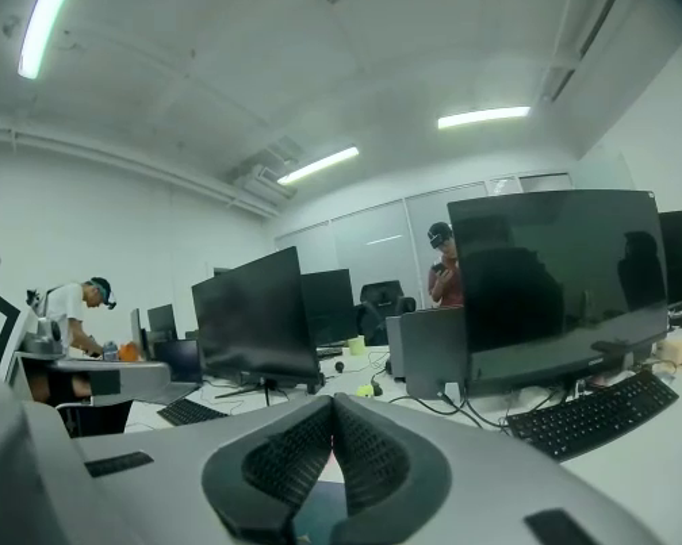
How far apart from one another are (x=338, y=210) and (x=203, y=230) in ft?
7.726

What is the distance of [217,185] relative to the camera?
110.97 inches

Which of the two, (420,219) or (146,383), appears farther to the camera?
(420,219)

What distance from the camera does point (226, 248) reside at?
3.336 meters

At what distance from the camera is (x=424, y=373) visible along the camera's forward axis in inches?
19.48

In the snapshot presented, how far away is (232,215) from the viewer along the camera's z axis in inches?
140.80

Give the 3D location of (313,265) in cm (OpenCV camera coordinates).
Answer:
(-51.4, -12.9, 378.9)

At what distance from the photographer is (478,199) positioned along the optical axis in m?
0.363

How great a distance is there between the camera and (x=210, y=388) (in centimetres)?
71.7

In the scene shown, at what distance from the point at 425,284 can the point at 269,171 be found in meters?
3.178

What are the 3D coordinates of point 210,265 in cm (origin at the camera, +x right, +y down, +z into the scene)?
(-209.1, -14.2, 294.7)

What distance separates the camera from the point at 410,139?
3230 mm

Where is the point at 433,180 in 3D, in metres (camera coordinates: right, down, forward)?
(1.490, -1.496, 3.066)

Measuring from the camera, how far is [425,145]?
3.129 m

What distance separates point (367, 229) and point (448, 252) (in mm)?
2077

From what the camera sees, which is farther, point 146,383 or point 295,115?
point 295,115

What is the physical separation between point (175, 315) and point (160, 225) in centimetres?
129.7

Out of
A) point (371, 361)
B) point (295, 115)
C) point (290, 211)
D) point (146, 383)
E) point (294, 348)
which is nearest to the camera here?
point (146, 383)

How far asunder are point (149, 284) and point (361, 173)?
12.256 feet

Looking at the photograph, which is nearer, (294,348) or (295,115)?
(294,348)

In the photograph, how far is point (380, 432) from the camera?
6.3 cm

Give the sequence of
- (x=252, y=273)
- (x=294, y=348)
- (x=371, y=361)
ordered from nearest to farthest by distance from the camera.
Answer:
(x=294, y=348)
(x=252, y=273)
(x=371, y=361)

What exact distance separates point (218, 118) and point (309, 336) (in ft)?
11.140
